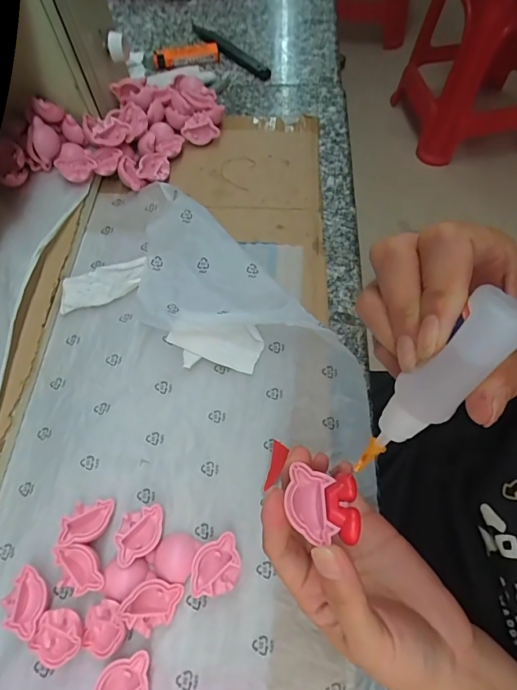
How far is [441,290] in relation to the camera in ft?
0.471

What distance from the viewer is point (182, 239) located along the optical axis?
1.122 ft

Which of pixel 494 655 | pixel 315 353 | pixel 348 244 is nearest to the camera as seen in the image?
pixel 494 655

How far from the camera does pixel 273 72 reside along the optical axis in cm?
51.9

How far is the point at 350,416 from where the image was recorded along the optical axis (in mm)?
312

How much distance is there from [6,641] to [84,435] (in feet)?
0.411

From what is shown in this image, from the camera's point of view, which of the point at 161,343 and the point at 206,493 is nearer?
the point at 206,493

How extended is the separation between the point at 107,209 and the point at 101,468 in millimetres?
249

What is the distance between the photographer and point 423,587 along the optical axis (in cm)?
22.4

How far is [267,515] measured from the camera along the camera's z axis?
0.199 metres

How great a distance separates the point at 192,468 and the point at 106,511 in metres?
0.061

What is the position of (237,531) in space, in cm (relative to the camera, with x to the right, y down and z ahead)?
(-1.3, 12.0, 27.7)

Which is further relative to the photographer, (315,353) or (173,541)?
(315,353)

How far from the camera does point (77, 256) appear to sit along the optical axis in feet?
1.287

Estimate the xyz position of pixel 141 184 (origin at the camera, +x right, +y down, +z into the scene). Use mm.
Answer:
(-113, -155, 417)

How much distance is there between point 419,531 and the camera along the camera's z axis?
0.315 m

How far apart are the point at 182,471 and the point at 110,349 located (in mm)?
110

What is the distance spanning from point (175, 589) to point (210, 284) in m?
0.207

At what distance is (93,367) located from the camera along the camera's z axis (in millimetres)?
326

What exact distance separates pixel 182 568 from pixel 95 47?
46.1cm

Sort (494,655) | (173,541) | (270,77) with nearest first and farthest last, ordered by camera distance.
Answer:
(494,655) → (173,541) → (270,77)

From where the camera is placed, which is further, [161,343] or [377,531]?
[161,343]

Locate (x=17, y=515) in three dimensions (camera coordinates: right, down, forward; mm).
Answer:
(-160, 113, 287)
